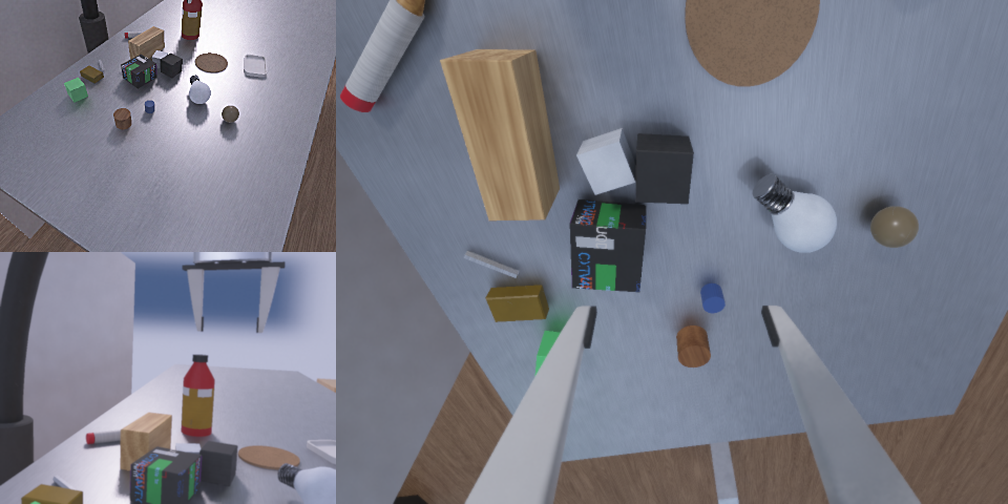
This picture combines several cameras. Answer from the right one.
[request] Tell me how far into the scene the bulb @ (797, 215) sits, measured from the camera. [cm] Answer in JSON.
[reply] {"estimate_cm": 31.4}
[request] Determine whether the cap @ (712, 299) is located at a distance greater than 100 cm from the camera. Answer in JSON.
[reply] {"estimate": false}
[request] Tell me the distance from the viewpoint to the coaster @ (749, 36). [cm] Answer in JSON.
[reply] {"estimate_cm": 27.3}
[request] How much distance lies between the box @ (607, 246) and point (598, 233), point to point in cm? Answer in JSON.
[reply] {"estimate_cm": 1.4}
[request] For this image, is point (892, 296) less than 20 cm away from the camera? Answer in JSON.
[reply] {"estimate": false}
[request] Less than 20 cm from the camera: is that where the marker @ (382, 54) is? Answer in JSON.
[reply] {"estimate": false}
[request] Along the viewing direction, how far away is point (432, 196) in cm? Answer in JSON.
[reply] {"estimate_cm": 33.5}
